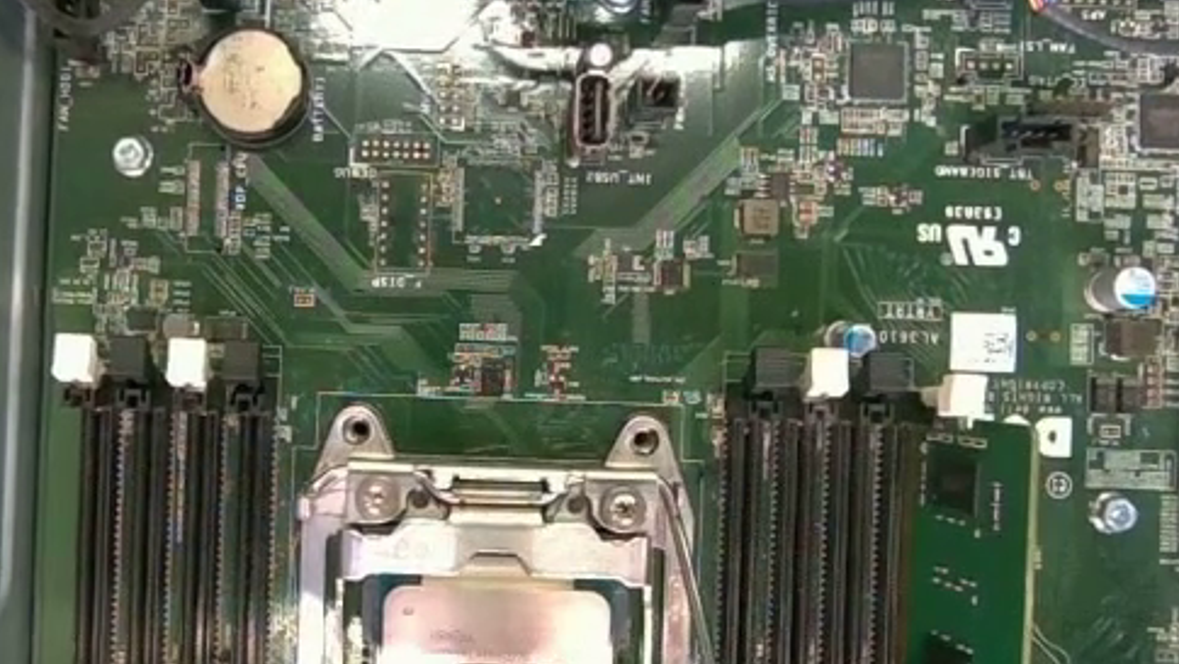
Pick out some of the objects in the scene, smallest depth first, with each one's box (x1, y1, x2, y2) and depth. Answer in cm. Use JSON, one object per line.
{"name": "silver screw", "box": [355, 477, 399, 520], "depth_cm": 18.2}
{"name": "silver screw", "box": [605, 491, 647, 530], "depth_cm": 18.2}
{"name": "silver screw", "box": [1091, 494, 1138, 535], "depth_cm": 18.5}
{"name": "silver screw", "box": [112, 136, 153, 178], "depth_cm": 18.8}

